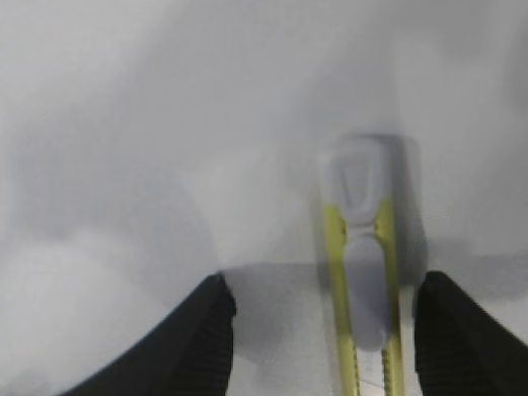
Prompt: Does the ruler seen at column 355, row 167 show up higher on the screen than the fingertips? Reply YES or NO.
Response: YES

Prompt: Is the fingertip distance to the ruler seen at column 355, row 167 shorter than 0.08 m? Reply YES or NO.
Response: YES

